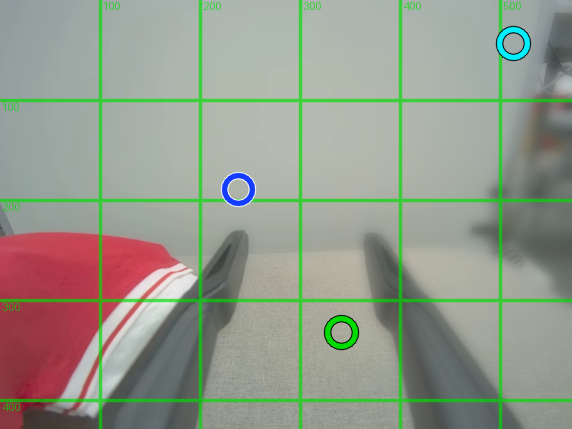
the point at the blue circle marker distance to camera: 65.4 cm
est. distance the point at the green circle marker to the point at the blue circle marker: 42.9 cm
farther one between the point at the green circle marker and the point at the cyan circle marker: the point at the cyan circle marker
